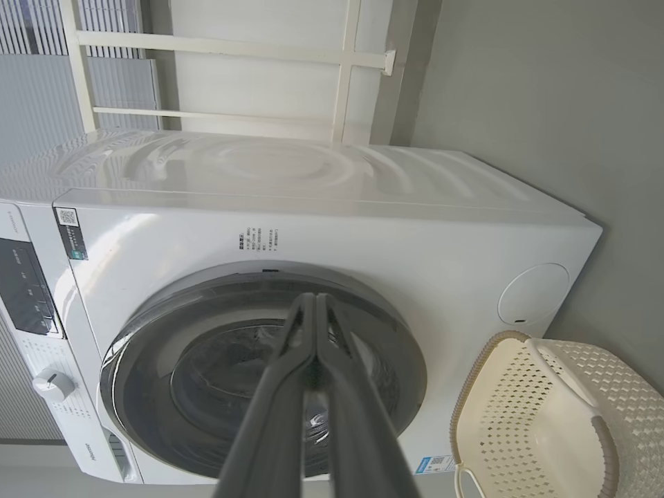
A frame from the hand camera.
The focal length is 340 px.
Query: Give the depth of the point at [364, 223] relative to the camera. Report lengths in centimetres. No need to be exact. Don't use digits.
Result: Thirty-eight centimetres
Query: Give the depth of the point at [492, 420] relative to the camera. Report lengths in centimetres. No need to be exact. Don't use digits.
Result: Fifty-four centimetres
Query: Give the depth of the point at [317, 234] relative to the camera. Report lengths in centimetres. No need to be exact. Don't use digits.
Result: Thirty-eight centimetres
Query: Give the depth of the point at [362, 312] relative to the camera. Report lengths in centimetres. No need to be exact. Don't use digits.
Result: Thirty-nine centimetres
